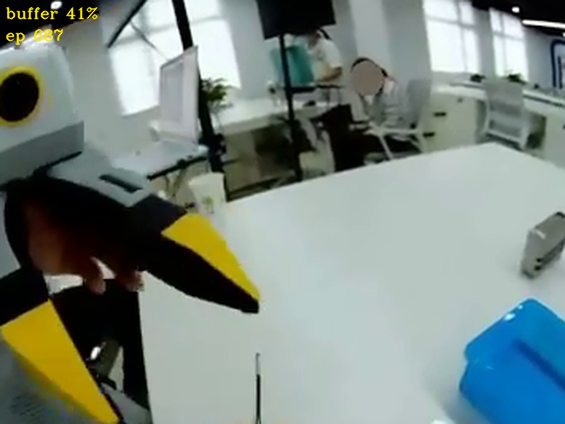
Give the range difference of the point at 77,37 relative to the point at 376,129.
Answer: 49.3 in
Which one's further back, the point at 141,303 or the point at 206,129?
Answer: the point at 206,129
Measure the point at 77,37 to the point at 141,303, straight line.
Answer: 184.5 in
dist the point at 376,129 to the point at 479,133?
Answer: 52.3 in
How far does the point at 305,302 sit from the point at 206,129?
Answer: 24.4 in
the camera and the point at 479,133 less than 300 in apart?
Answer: yes
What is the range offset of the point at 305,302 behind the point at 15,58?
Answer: 11.9 in
